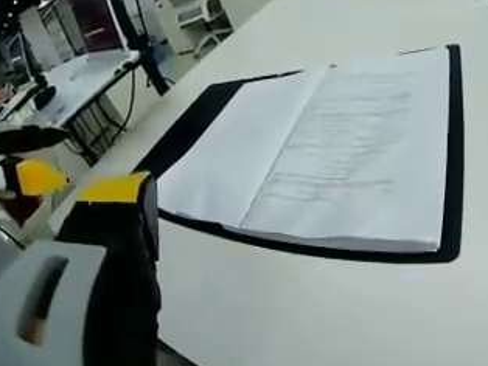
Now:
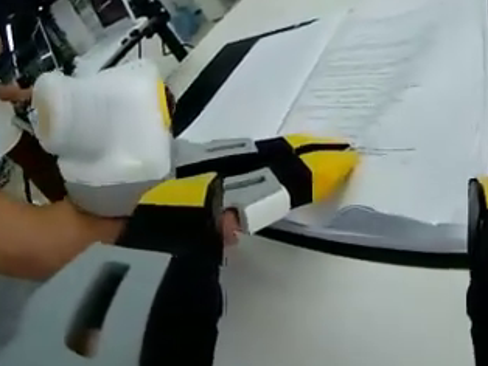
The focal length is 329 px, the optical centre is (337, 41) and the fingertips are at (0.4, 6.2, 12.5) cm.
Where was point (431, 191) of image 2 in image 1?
[401, 215]
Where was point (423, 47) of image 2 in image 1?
[394, 104]
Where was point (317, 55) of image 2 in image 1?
[303, 103]
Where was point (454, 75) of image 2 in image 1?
[419, 129]
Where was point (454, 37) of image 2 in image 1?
[420, 98]
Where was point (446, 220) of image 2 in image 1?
[409, 238]
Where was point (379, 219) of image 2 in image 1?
[360, 232]
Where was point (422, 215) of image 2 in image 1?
[392, 235]
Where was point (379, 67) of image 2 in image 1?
[358, 116]
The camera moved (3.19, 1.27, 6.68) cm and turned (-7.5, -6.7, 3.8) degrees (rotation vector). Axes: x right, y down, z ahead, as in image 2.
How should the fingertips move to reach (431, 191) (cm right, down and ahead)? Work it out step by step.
Match in image 1: (401, 215)
Lens distortion: too large to triangulate
Estimated depth ≈ 17.2 cm
Right of the camera ≈ 5.5 cm
Down from the camera ≈ 8.8 cm
Offset = (right, down, depth) − fingertips = (5.5, 8.8, 17.2) − (0.4, 6.2, 12.5) = (5.1, 2.6, 4.7) cm
Between the fingers? no
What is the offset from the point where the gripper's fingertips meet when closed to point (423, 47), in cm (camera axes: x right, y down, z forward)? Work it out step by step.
Match in image 1: (394, 104)
Lens distortion: small
With the camera's turn undone = (394, 104) rotated by (7.5, 6.7, -3.8) degrees = (436, 56)
Shift in x = 436 − 423 = 13 px
Pixels from centre = 436 − 337 = 99 px
Depth = (focal length × move right − pixels from centre × move ahead) / shift = (329 × 3.19 − 99 × 6.68) / 13 = (1049.51 − 661.32) / 13 = 388.19 / 13 = 29.9 cm
Right of the camera ≈ 8.0 cm
Down from the camera ≈ 0.6 cm
Offset = (right, down, depth) − fingertips = (8.0, 0.6, 29.9) − (0.4, 6.2, 12.5) = (7.6, -5.6, 17.4) cm
Between the fingers? no
